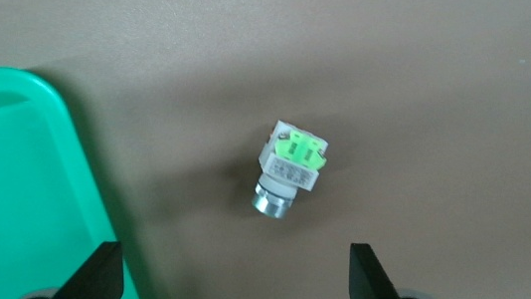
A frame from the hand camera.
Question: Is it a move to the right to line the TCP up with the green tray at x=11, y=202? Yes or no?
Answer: no

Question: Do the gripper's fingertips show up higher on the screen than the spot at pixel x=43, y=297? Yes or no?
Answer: yes

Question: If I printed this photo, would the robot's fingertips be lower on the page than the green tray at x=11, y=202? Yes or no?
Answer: yes

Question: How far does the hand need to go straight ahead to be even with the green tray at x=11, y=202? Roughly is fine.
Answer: about 0.11 m

